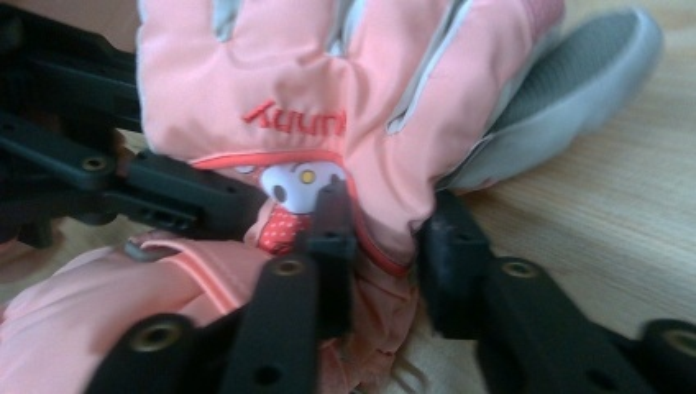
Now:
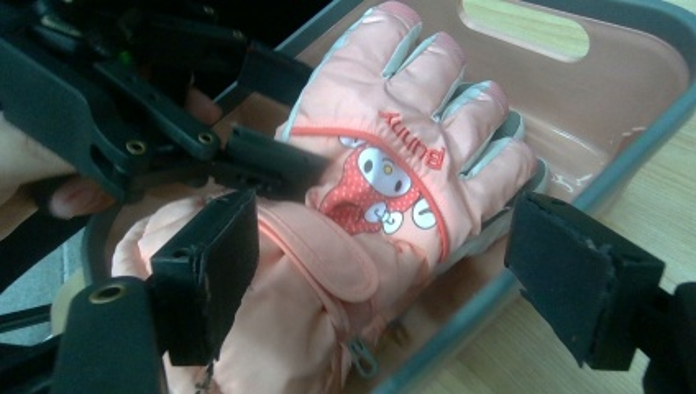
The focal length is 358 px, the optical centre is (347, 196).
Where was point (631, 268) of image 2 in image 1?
on the gripper
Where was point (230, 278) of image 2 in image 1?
on the gripper
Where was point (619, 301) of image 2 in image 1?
on the gripper
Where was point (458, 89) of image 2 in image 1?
out of view
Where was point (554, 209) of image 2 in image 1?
on the gripper
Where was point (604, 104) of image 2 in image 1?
out of view
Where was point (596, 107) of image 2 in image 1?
out of view
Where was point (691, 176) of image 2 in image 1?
out of view
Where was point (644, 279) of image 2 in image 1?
on the gripper
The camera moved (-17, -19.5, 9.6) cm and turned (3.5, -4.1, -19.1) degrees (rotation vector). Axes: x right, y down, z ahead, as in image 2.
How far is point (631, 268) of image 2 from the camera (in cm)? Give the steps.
Same point in image 1: it moves with the camera, so can't triangulate
Depth by eye: about 5.8 cm
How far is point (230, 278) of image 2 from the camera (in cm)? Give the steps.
Same point in image 1: it moves with the camera, so can't triangulate
Depth by eye: about 7.5 cm
